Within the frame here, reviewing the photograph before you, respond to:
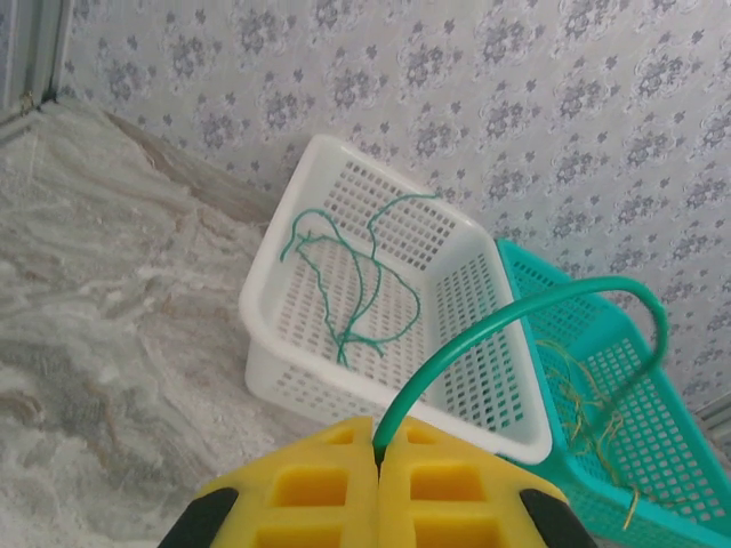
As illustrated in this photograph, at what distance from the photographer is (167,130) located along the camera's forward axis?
55.1 centimetres

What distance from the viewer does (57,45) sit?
488mm

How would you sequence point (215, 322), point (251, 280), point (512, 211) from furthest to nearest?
point (512, 211), point (215, 322), point (251, 280)

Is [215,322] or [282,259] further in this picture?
[282,259]

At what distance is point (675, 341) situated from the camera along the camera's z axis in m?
0.75

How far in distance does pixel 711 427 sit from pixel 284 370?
0.93m

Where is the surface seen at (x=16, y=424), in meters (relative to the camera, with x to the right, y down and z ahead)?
(-0.210, 0.088, 0.262)

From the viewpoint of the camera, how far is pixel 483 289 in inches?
20.46

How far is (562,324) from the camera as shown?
2.200ft

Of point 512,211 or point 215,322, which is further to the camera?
point 512,211

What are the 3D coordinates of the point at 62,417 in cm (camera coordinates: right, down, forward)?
(-19.3, 8.9, 27.7)

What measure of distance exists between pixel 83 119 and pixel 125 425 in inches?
14.26

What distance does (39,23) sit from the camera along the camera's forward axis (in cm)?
46.2

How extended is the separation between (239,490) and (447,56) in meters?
0.52

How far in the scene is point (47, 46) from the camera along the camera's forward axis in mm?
481

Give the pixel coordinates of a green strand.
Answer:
(548, 297)

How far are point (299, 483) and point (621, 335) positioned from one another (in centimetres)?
69.2

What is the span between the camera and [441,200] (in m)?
0.58
